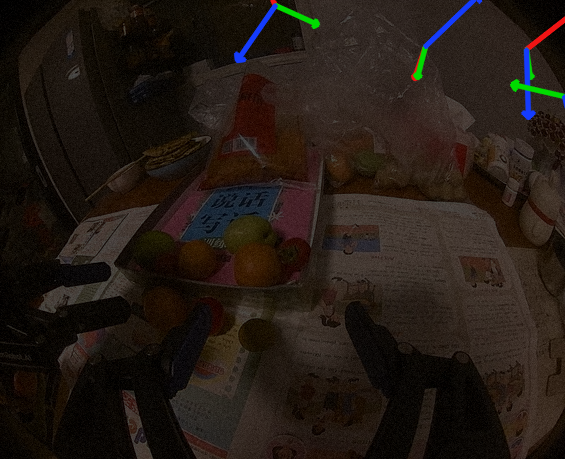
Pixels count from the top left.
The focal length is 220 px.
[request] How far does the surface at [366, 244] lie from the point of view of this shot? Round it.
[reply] 21 cm.
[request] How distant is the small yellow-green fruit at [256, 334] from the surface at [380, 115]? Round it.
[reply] 27 cm.
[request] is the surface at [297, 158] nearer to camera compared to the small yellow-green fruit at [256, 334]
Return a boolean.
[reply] False
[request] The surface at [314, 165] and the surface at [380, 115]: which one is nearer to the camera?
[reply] The surface at [380, 115].
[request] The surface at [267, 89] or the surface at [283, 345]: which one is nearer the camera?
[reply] The surface at [283, 345].
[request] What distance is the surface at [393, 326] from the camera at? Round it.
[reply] 15 cm.
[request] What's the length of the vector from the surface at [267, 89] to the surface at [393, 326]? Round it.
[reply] 35 cm.
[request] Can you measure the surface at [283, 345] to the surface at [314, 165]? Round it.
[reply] 25 cm.
